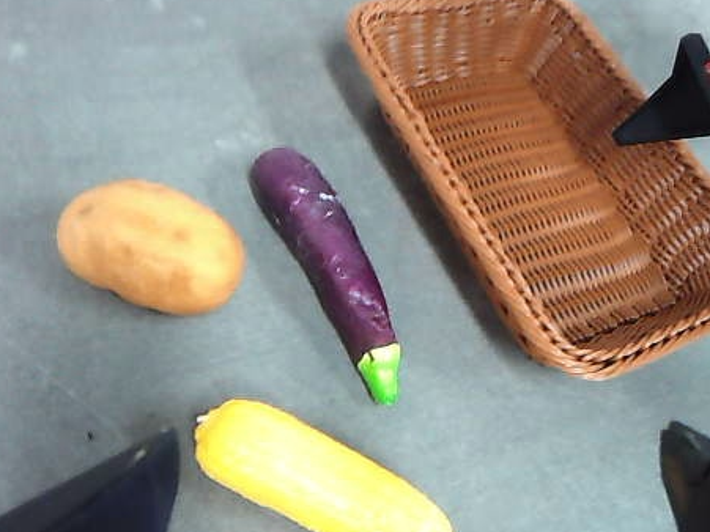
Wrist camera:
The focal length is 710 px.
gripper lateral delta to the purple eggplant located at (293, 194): left: 0.075 m
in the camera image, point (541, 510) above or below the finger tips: below
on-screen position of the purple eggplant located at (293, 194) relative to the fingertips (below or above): above
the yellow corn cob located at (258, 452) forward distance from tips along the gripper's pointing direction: 0.164 m
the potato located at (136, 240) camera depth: 0.348 m
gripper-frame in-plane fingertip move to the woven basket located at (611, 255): right: 0.132 m, down: 0.071 m
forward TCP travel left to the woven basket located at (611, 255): 0.367 m
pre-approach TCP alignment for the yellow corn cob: left: 0.074 m, down: 0.104 m
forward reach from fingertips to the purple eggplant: 0.293 m
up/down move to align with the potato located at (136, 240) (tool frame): down: 0.020 m
